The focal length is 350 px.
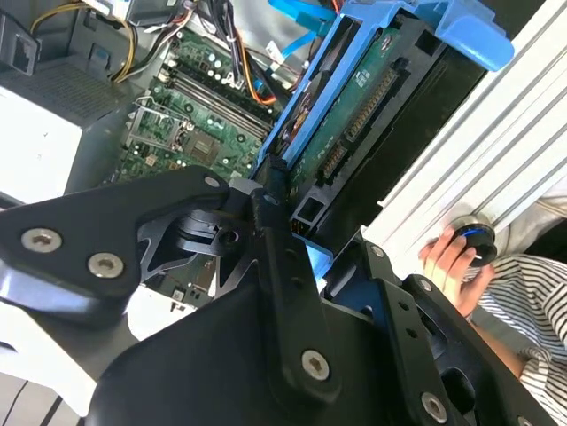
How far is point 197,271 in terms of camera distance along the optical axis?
46.9 centimetres

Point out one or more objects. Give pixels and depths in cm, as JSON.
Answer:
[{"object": "striped sleeve", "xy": [532, 303], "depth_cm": 74.1}]

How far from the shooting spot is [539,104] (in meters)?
0.43

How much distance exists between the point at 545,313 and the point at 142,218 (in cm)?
87.0

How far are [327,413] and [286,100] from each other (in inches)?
13.47

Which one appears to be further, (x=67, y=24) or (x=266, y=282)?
(x=67, y=24)

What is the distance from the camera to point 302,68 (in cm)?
37.1

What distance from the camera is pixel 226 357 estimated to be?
0.219ft

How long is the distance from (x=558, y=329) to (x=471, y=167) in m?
0.47

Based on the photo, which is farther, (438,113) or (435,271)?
(435,271)

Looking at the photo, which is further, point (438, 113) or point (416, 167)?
point (416, 167)

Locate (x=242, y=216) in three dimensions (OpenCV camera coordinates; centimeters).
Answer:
(-1.4, 0.2, 12.0)

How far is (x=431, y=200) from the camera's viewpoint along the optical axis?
51.5 cm

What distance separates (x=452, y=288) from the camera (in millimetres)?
501

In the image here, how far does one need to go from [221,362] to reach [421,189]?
49.2 centimetres

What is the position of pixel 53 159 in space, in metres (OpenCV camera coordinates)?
(-0.219, -0.049, 0.333)

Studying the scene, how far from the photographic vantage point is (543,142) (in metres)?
0.46

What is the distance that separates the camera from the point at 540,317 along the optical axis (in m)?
0.72
